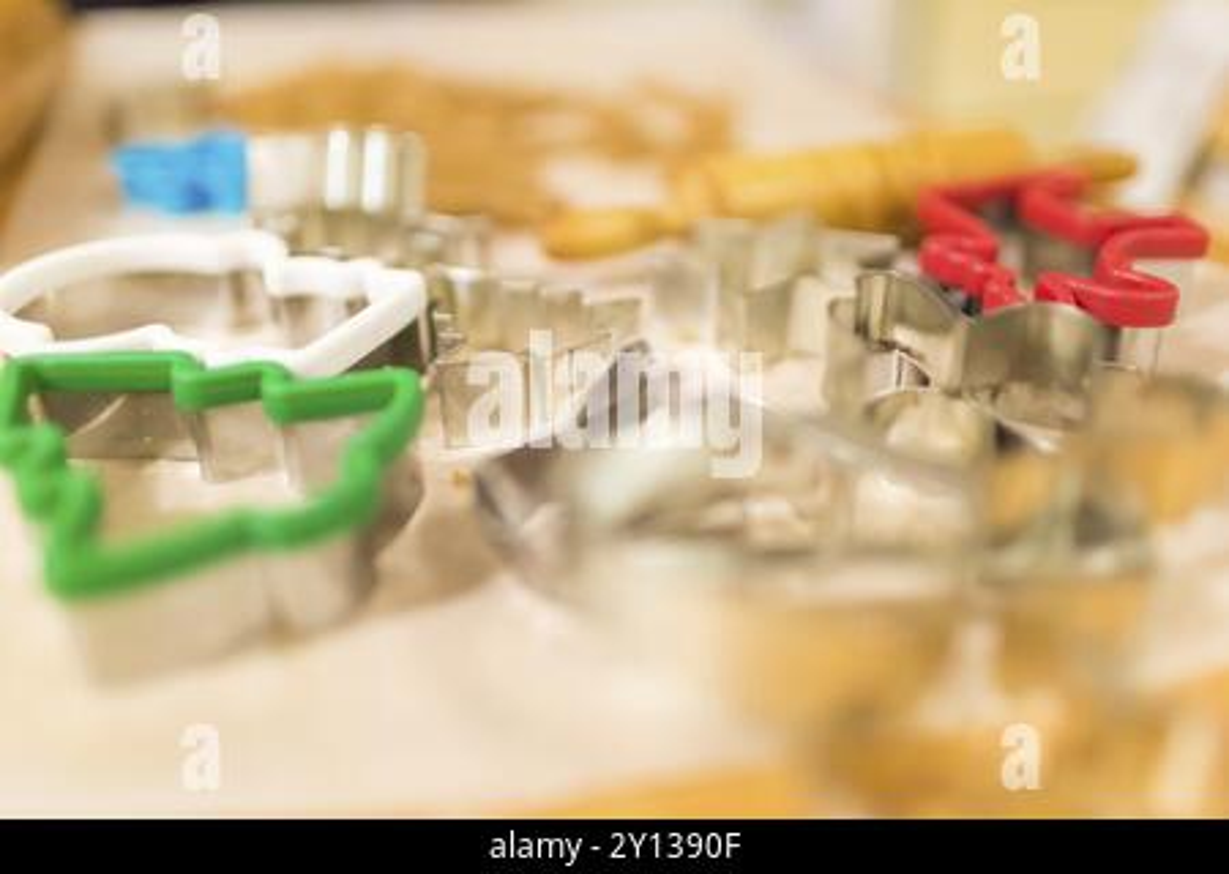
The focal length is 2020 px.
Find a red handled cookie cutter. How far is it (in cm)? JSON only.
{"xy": [1066, 222], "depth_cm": 56.6}
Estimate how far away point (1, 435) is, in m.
0.451
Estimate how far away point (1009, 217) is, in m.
0.596
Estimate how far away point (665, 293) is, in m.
0.566
